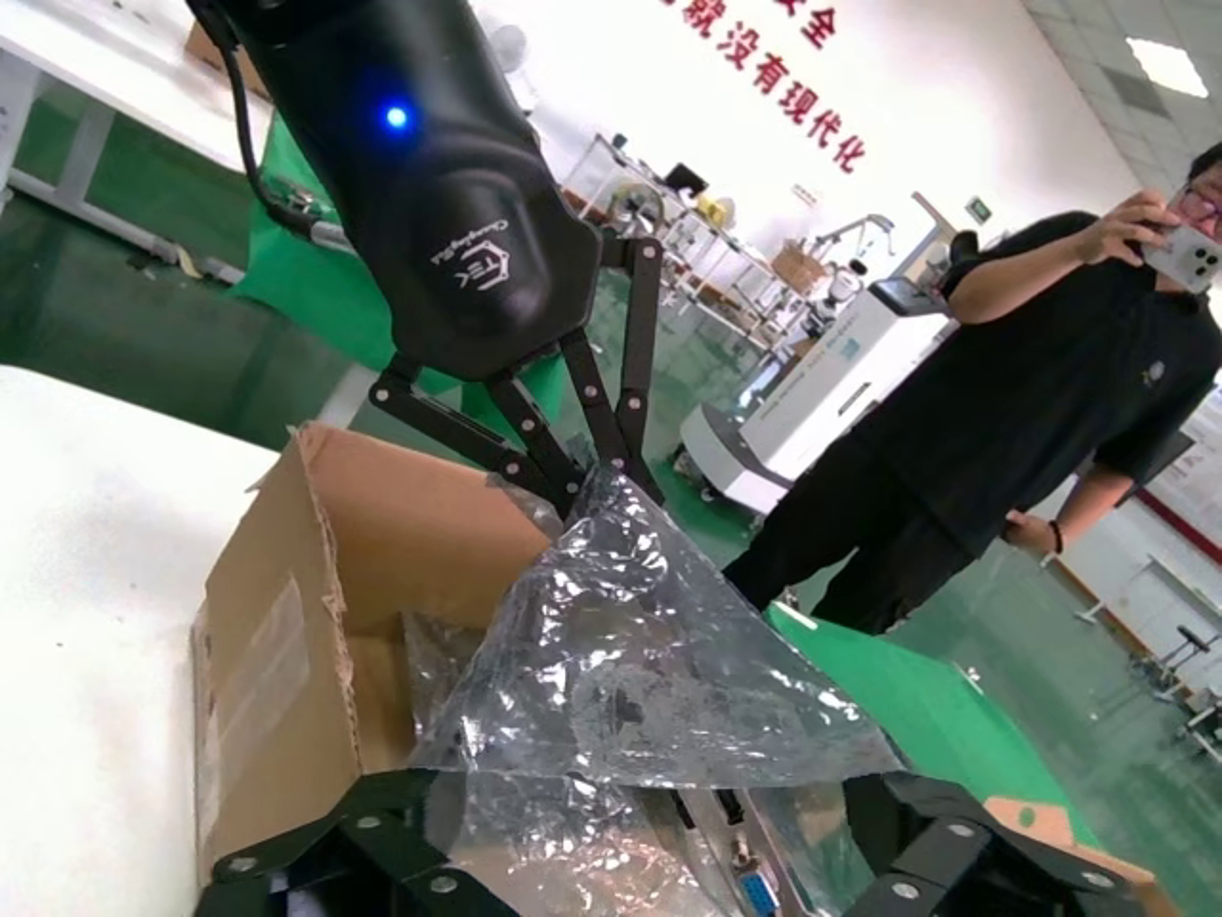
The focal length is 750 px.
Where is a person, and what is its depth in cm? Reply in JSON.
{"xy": [993, 384], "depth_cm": 149.3}
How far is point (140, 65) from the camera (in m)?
1.218
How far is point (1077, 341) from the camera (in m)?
1.435
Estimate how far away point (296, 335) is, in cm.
222.8
